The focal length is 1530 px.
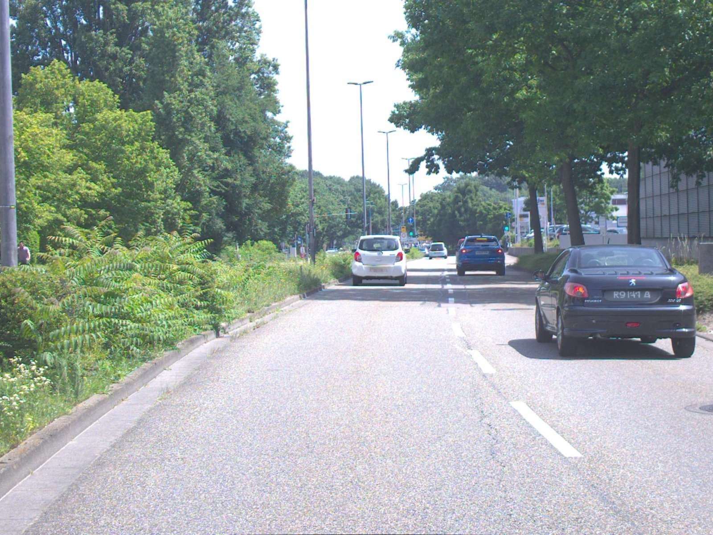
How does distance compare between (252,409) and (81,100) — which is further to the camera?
(81,100)

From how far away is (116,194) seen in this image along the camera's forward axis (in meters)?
78.8

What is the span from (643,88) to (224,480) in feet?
93.7

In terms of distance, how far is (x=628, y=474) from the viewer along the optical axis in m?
9.82

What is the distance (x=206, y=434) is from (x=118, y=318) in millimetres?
2899

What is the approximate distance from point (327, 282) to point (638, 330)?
24.4m

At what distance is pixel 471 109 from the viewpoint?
5261 centimetres

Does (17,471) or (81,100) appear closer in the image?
(17,471)

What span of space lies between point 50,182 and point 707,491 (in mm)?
55452

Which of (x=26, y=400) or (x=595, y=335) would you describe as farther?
(x=595, y=335)

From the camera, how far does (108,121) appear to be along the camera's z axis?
78.8 m

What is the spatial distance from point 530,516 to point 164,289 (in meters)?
9.42

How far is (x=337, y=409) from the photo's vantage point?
13.6m

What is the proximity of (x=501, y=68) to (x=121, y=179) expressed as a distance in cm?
3184

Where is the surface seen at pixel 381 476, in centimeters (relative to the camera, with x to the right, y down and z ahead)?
(16, 134, 987)

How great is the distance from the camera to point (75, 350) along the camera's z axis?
13109 mm

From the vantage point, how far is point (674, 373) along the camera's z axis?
17087 millimetres

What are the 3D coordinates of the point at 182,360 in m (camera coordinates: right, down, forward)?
(-1.99, 1.05, 17.47)

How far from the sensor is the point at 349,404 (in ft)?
46.7

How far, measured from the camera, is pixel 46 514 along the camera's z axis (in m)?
8.46

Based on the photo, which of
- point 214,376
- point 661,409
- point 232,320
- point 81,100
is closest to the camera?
point 661,409

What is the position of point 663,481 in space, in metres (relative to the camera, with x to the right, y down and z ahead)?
(1.93, 1.34, 9.63)

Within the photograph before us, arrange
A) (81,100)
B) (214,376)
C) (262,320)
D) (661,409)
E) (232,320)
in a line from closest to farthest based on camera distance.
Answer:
(661,409) → (214,376) → (232,320) → (262,320) → (81,100)
